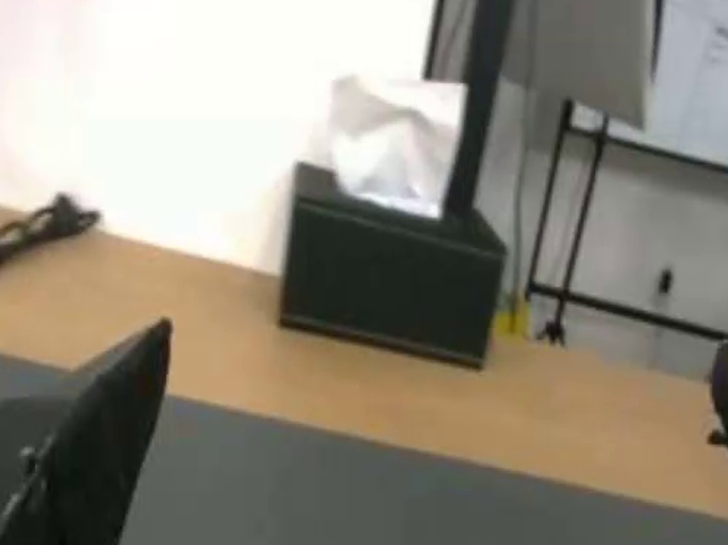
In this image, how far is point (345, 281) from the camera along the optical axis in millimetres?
662

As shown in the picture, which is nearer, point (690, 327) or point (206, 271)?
point (206, 271)

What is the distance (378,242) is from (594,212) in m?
2.593

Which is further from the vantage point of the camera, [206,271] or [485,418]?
[206,271]

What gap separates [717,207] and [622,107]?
61.68 inches

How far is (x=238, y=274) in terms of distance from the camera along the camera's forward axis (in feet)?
2.490

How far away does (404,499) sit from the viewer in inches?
18.72

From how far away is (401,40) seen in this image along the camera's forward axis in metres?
0.738

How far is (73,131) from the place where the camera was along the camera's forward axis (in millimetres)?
751

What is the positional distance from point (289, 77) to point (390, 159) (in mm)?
129

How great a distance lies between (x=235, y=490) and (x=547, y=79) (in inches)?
67.39

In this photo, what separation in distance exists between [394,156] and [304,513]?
336mm

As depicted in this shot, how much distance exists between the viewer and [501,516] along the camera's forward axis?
1.580ft

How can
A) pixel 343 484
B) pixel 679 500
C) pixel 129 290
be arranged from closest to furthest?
pixel 343 484 < pixel 679 500 < pixel 129 290

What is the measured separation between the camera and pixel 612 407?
2.278 feet

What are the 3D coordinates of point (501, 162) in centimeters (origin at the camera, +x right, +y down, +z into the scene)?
(57.1, -33.9, 297.1)

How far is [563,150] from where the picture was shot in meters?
2.958

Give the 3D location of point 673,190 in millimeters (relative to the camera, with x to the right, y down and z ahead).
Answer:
(1329, -264, 3037)

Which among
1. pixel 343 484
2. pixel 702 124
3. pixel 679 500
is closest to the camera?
pixel 343 484

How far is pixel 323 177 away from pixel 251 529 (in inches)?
14.09

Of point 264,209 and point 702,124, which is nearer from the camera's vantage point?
point 264,209

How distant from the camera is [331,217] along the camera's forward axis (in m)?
0.647

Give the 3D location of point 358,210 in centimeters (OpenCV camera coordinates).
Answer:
(-0.5, -4.2, 65.4)
